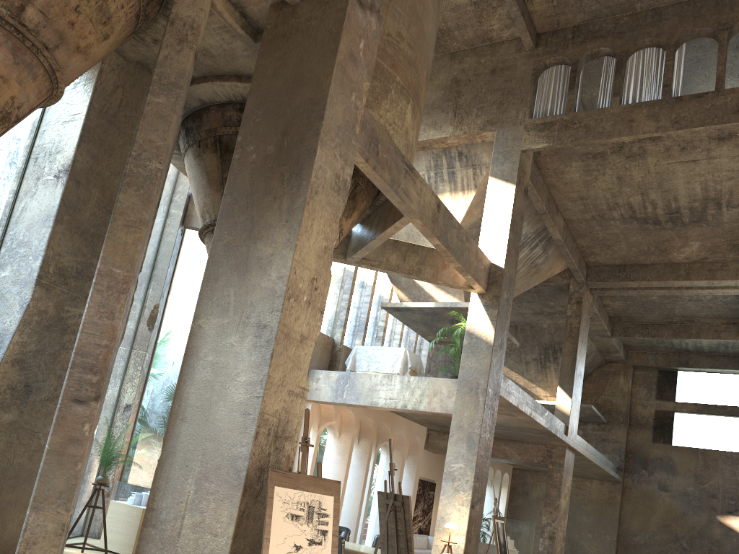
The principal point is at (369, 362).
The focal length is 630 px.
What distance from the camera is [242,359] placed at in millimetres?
5719

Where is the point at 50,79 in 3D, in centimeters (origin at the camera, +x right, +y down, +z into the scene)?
(-311, -276, 618)

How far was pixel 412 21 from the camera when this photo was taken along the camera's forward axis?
31.0ft

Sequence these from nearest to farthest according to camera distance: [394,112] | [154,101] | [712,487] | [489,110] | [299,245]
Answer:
[299,245], [154,101], [394,112], [489,110], [712,487]

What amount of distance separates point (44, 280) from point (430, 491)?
1547cm

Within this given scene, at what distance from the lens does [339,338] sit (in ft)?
51.3

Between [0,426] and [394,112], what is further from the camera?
[394,112]

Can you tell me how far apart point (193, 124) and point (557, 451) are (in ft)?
43.8

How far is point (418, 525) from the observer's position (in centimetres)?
2004

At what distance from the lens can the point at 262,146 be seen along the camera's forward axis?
20.9ft

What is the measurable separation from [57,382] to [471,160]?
392 inches

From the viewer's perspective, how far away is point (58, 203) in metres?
7.55

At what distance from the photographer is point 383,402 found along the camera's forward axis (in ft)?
43.7

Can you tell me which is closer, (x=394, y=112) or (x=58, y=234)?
(x=58, y=234)

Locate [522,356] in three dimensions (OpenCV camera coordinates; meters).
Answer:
(6.02, -0.24, 25.02)

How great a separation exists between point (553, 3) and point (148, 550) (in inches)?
495

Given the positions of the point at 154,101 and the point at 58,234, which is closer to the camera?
the point at 154,101

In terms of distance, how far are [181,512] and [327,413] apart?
31.8 feet

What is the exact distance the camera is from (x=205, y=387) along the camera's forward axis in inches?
230

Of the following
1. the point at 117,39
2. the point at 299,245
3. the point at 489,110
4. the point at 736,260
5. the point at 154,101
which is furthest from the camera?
the point at 736,260

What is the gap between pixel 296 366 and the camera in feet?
19.2

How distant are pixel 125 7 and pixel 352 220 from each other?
4.41 meters

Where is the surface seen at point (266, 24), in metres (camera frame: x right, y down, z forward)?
(-1.11, -3.67, 6.87)
